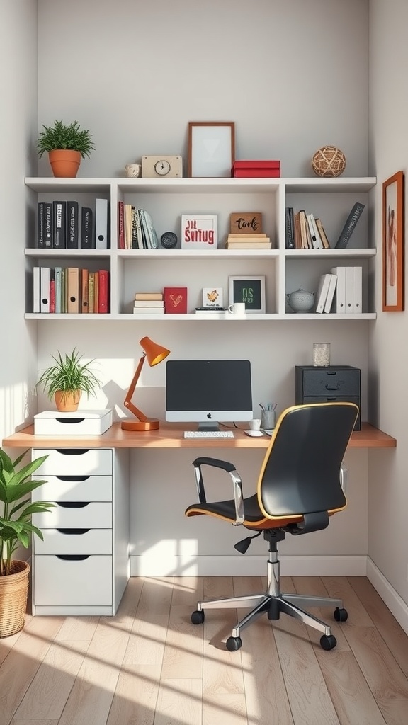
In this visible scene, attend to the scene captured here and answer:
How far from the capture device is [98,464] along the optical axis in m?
3.28

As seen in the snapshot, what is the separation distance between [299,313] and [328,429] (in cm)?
99

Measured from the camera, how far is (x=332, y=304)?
3719 mm

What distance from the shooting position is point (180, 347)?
12.8ft

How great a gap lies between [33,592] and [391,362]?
6.63ft

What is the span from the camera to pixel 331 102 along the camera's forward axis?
3.84 meters

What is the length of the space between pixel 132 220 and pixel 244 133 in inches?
32.1

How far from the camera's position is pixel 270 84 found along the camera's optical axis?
3.85m

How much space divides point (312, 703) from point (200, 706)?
40 cm

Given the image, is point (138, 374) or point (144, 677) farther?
point (138, 374)

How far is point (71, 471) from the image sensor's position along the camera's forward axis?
3279 millimetres

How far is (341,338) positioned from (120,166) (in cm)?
153

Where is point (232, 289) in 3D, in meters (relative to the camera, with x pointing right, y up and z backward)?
(0.16, 0.40, -3.83)

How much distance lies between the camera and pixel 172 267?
386 cm

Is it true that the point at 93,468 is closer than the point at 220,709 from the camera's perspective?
No

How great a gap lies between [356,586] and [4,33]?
323 cm

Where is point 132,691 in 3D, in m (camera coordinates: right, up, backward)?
(-0.26, -1.20, -2.58)

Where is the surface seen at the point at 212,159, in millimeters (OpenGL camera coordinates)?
(44, 1088, -3771)

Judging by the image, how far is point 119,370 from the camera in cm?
390

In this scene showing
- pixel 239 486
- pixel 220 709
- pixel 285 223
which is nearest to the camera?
pixel 220 709

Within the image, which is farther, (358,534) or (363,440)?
(358,534)

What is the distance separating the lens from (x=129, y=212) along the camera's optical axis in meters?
3.62

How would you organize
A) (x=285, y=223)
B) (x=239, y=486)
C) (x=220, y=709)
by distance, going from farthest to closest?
(x=285, y=223), (x=239, y=486), (x=220, y=709)
